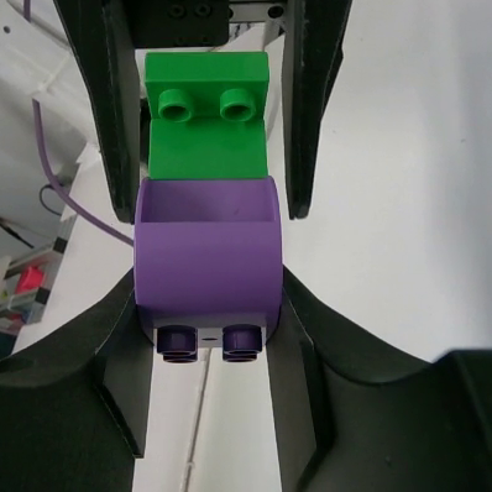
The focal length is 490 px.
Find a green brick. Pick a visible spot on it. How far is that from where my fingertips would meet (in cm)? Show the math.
Where the fingertips would meet: pixel (210, 272), depth ≈ 14.9 cm
Green brick: pixel (198, 142), depth ≈ 13.2 cm
Ahead = object depth − fingertip depth = 13.2 − 14.9 = -1.7 cm
Right of the fingertips ≈ -0.3 cm
Down from the fingertips ≈ -3.7 cm
Straight-line distance = √(ahead² + right² + down²) = √((-1.7)² + (-0.3)² + (-3.7)²) = 4.1 cm
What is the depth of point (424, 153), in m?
0.421
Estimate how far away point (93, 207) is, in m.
0.969
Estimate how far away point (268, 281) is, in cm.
10.6
